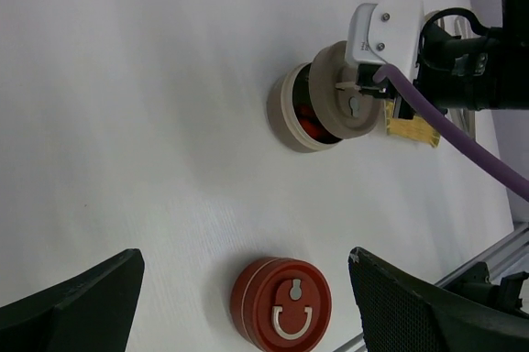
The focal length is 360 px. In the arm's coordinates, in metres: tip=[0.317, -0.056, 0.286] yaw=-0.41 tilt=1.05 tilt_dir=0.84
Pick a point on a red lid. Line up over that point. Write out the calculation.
Red lid: at (281, 297)
Going straight down, the gripper lands at: (126, 249)
Gap right in the image ≈ 0.165 m
Gap up in the image ≈ -0.054 m
Image right, in the arm's axes = (cos(yaw), sin(yaw)) = (cos(-0.41), sin(-0.41)) = (0.917, -0.399)
Image up, in the arm's axes = (-sin(yaw), cos(yaw)) = (0.399, 0.917)
Move = gap right × image right + gap up × image up = 0.165 × (0.917, -0.399) + (-0.054) × (0.399, 0.917) = (0.130, -0.115) m
Goal = tip + move = (0.317, -0.056) + (0.130, -0.115) = (0.447, -0.171) m
Distance to move = √(0.130² + (-0.115)²) = 0.174 m
Lined up before the move (within 0.02 m)? 0.174 ≥ 0.02, so no
